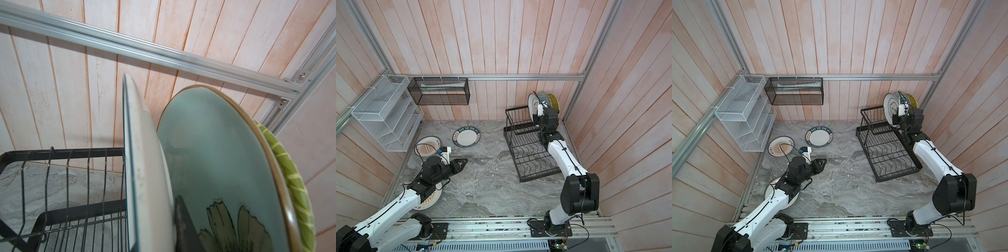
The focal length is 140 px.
### What is the fingertip distance to the yellow-green woven-look plate seen at (289, 166)? Tell me briefly.
roughly 95 mm

